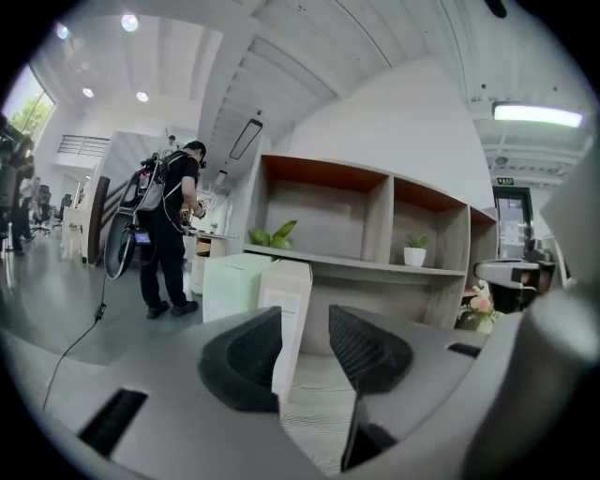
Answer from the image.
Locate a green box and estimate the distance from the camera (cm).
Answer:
(x=231, y=284), 14.9 cm
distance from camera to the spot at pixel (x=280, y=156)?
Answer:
I'd estimate 28.5 cm.
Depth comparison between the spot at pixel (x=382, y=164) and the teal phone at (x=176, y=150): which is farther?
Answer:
There isn't a teal phone in this view.
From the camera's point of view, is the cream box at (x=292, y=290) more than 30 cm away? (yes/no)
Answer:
no
